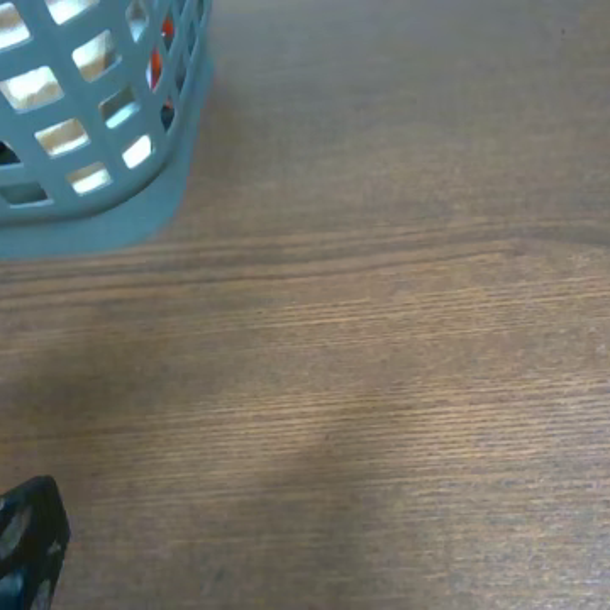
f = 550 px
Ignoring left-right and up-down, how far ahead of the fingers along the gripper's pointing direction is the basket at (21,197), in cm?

18.2 centimetres

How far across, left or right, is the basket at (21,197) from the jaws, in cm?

left by 16.0 centimetres

